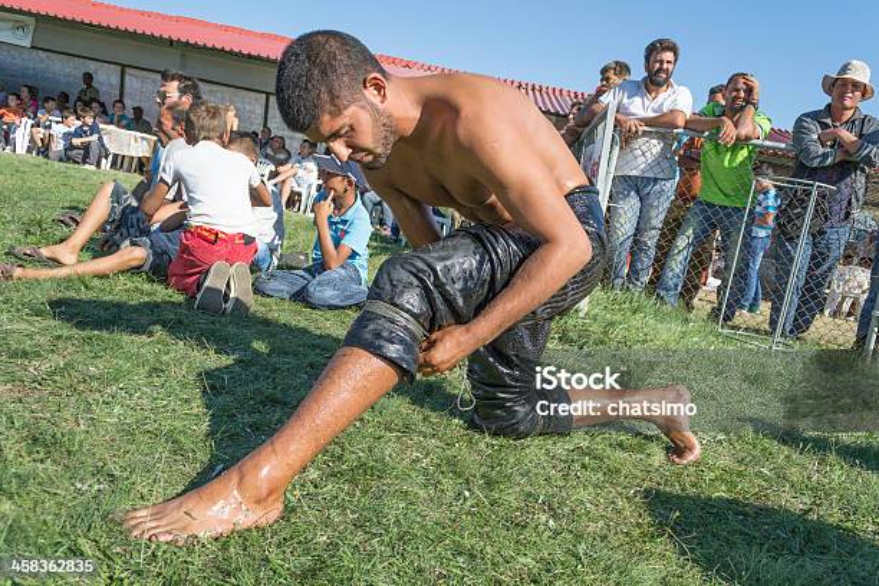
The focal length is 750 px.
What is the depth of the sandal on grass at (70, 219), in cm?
603.9
